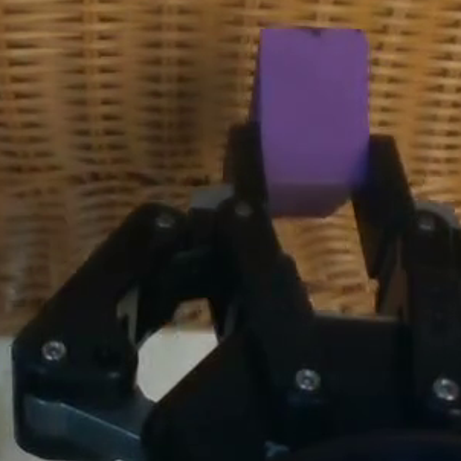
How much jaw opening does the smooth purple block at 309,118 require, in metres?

About 0.025 metres across.

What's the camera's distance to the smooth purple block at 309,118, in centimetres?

Maybe 21.1 centimetres.

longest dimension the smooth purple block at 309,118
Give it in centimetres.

I make the smooth purple block at 309,118 about 4.3 centimetres.

